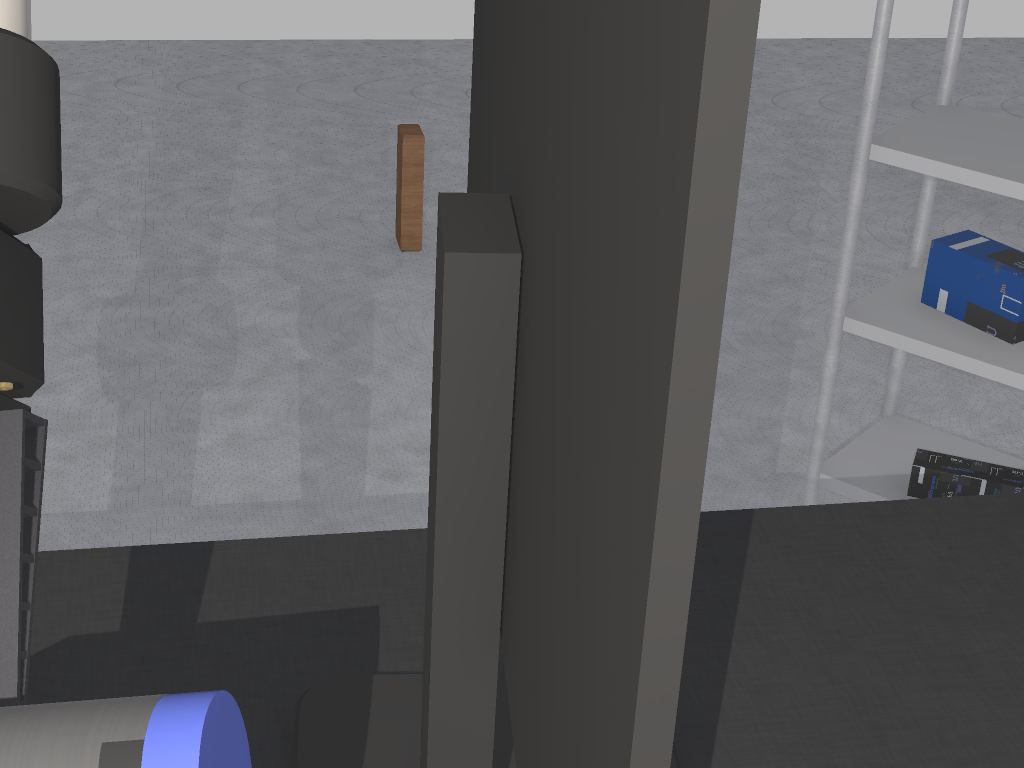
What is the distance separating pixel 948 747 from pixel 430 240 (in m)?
2.81

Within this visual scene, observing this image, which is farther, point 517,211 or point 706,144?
point 517,211

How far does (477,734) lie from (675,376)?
0.37m

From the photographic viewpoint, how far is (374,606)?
0.85 metres

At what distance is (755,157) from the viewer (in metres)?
4.11

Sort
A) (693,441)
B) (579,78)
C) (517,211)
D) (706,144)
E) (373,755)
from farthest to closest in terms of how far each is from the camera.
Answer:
(373,755)
(517,211)
(579,78)
(693,441)
(706,144)

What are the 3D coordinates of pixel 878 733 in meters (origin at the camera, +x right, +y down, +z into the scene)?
(0.170, 0.163, 0.775)

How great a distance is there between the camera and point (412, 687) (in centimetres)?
77.2

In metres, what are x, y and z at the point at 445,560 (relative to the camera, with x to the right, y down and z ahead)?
(-0.024, 0.063, 0.593)

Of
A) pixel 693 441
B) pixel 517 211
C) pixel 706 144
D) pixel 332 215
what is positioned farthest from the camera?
pixel 332 215

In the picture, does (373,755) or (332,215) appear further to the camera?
(332,215)

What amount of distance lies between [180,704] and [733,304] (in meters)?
2.92

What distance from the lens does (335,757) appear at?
72.6 cm

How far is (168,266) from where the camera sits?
10.916 feet

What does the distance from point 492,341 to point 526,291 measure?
0.03 meters

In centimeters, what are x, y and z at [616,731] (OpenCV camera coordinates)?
(2.2, 7.2, 34.3)

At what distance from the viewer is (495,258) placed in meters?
0.54

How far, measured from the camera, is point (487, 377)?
1.840 feet

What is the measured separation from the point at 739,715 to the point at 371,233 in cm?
282.5

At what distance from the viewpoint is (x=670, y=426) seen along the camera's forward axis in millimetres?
292

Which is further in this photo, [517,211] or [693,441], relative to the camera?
[517,211]

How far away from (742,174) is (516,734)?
3529 millimetres

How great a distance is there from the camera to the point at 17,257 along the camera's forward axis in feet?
1.65
